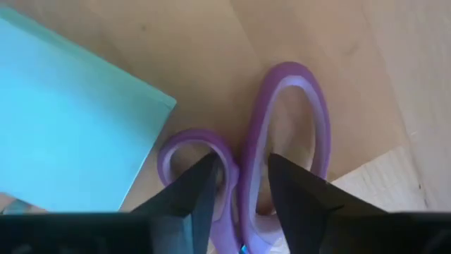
The fingertips will meet the purple-handled scissors @ <282, 106> after a gripper-frame move of 1 cm to the right, 3 cm up and 0 cm forward.
